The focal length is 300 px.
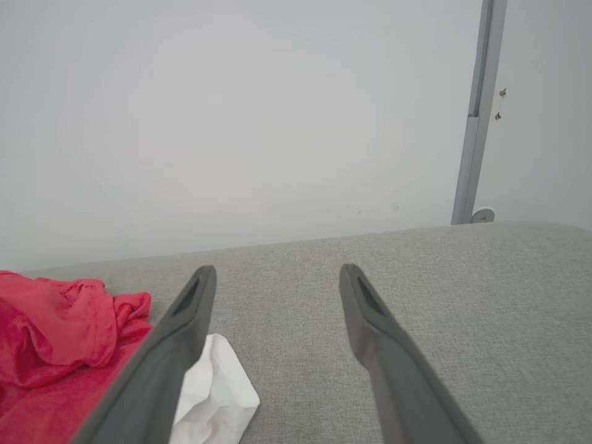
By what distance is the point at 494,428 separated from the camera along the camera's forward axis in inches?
8.10

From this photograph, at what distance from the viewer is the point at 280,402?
9.11 inches

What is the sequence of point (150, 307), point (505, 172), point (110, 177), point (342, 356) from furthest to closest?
1. point (505, 172)
2. point (110, 177)
3. point (150, 307)
4. point (342, 356)

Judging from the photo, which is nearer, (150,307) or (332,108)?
(150,307)

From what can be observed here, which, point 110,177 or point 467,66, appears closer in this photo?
point 467,66

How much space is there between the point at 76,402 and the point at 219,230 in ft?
1.284

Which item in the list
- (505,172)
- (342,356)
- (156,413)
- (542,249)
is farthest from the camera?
(505,172)

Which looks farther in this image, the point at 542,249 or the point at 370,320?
the point at 542,249

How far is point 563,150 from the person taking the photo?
1.931 feet

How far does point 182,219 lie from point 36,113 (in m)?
0.292

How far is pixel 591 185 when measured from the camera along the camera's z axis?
0.626 m

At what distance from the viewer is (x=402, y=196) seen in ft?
1.853

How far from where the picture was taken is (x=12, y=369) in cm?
21.7

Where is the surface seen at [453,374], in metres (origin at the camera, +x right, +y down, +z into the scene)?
(0.119, 0.116, 0.240)

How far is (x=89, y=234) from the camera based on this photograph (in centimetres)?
58.3

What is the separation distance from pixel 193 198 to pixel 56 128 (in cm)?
25.1

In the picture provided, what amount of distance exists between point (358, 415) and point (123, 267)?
373 millimetres

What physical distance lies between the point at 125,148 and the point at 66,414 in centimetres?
40.9

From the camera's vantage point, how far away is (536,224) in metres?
0.432

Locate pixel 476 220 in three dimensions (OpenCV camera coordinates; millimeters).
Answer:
(372, -3, 658)

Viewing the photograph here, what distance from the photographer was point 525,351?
0.827 ft

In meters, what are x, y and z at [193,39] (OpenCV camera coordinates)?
(-0.145, -0.260, 0.420)

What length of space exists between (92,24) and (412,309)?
1.801 feet
